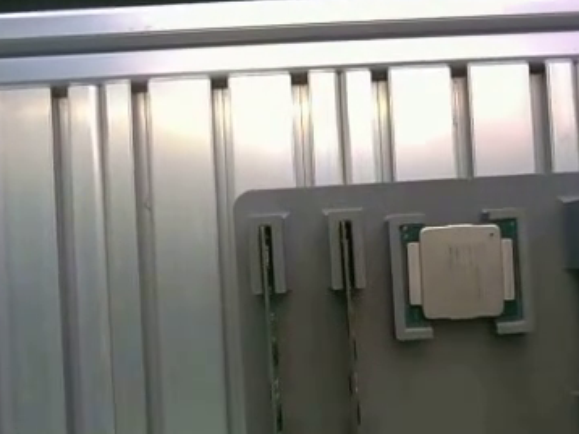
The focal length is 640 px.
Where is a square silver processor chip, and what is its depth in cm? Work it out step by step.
Position in the image: (460, 256)
Edges: (461, 225), (461, 318)
Apparent size = 318 − 225 = 93 px
Real size ≈ 4.3 cm
Depth = focal length × real size / apparent size = 640 × 4.3 / 93 = 29.6 cm
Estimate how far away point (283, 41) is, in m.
0.33
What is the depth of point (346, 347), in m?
0.31
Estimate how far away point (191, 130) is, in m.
0.32
